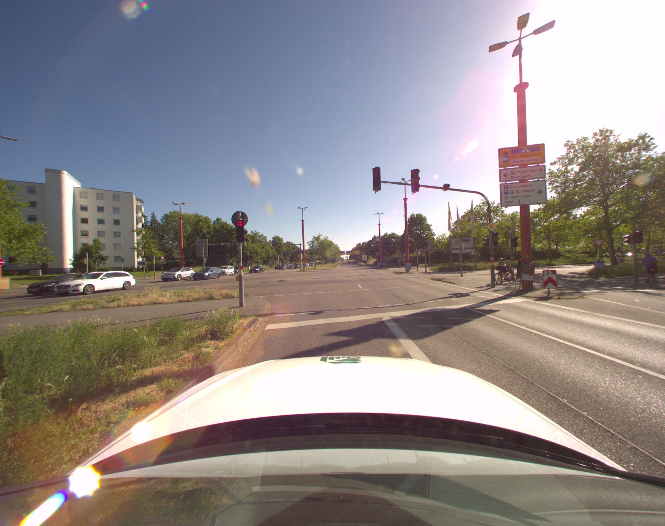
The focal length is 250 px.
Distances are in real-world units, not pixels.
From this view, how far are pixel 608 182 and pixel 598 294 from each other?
21.1m

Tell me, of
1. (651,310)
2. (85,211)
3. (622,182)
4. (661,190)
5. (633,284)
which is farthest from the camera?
(85,211)

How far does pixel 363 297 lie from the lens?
35.8 feet

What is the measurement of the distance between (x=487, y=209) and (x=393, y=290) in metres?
34.5

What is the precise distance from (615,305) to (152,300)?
679 inches

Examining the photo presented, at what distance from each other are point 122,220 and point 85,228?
22.0ft

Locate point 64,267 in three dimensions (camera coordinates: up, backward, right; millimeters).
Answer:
(-1139, -49388, -54091)

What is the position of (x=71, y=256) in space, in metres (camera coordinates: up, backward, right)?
(1.12, -51.60, -54.97)

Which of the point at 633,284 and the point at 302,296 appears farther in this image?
the point at 633,284

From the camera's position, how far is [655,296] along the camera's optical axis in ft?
31.8

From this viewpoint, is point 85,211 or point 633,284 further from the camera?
point 85,211

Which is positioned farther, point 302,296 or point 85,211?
point 85,211

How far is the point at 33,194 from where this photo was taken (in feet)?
165

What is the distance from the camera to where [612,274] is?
60.6 ft

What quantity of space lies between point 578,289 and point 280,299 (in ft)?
47.6

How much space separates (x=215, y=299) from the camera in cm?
1158

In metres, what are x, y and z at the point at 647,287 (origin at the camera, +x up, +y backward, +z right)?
(-1.27, -12.28, 15.31)

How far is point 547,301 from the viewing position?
8964 mm

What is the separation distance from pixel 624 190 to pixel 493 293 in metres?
27.6

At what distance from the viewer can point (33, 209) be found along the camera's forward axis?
5006 centimetres

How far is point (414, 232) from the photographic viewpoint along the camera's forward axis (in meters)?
70.5

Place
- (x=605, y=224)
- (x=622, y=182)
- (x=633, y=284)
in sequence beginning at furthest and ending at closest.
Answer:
(x=605, y=224)
(x=622, y=182)
(x=633, y=284)

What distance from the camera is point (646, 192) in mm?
26615
